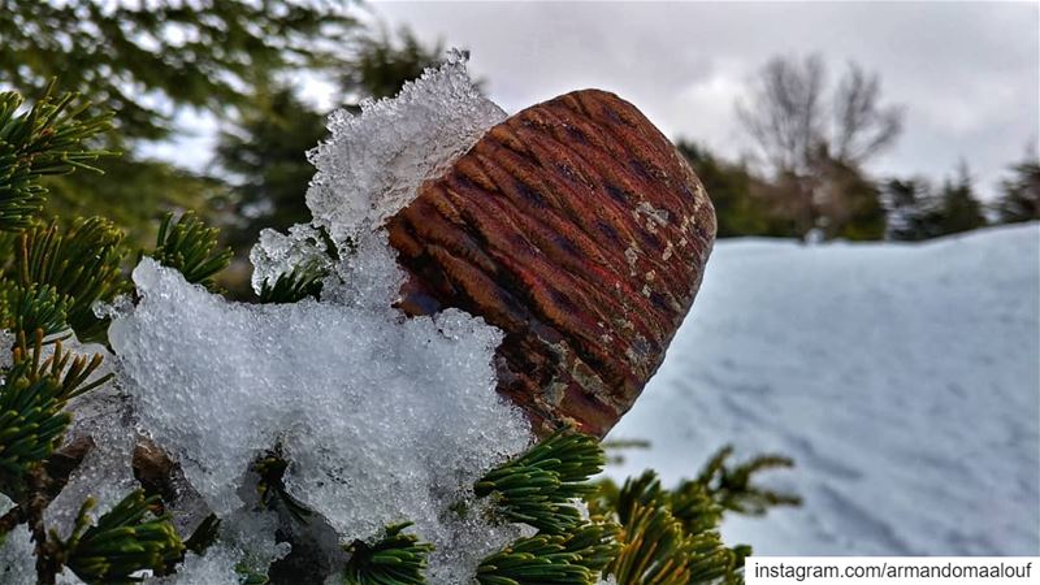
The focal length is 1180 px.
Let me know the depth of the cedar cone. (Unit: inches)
The camera is 8.8 in from the cedar cone.
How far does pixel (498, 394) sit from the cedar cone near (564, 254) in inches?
Estimated: 1.2 in.
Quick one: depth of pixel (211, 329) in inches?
About 8.4 in from the camera.
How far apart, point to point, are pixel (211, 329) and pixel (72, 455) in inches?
Looks like 1.3 in.
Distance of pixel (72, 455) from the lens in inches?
Roughly 8.0 in from the viewpoint.
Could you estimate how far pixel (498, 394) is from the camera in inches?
Roughly 8.9 in.
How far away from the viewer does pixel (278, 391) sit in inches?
About 8.3 in from the camera.
